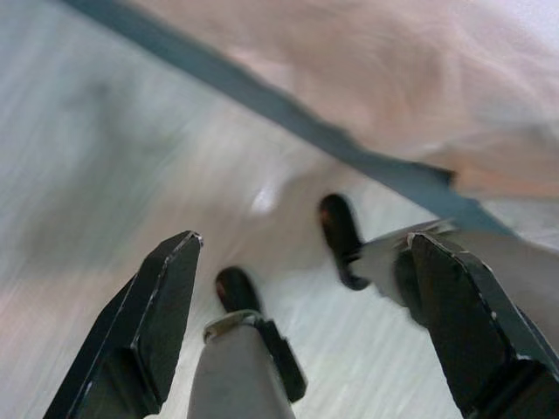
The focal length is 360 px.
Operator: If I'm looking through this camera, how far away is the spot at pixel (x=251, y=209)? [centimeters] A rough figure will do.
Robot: 65 centimeters
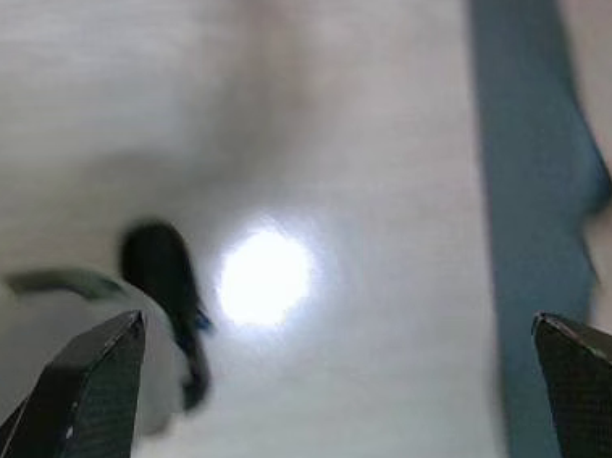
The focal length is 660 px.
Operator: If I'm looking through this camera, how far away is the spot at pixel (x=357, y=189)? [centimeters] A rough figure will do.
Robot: 60 centimeters
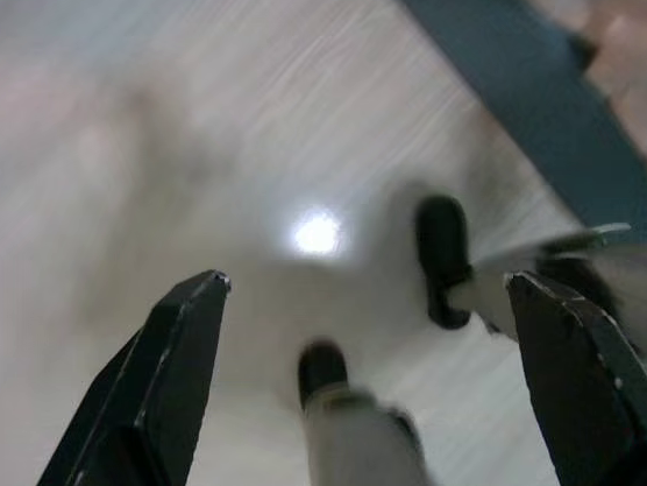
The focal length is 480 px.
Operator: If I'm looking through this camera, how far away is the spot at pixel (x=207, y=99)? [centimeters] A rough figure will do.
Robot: 63 centimeters
